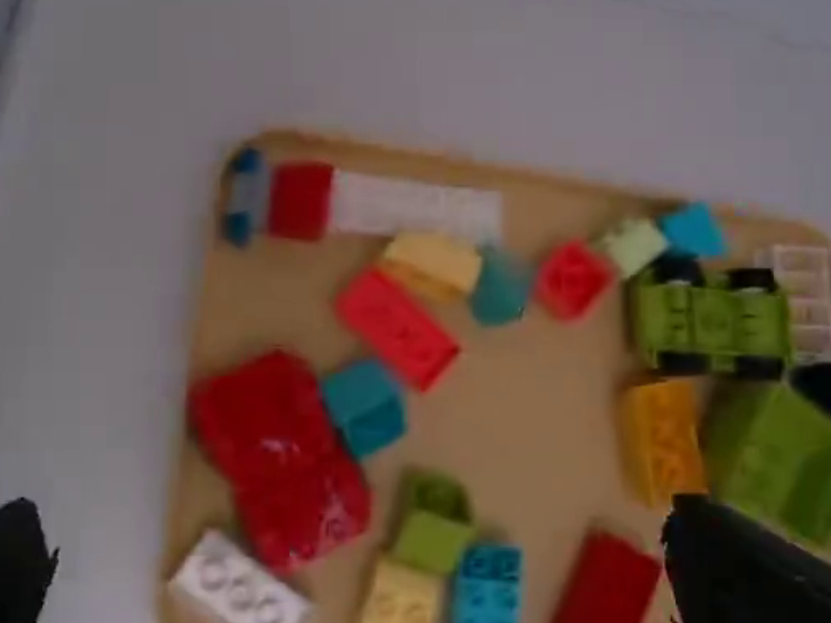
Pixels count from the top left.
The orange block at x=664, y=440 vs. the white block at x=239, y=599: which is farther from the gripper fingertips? The orange block
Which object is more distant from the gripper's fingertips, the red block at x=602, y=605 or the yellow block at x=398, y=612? The red block
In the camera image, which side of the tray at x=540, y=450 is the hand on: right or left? Left
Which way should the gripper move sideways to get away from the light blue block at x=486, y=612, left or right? Left
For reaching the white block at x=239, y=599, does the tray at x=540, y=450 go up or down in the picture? Down
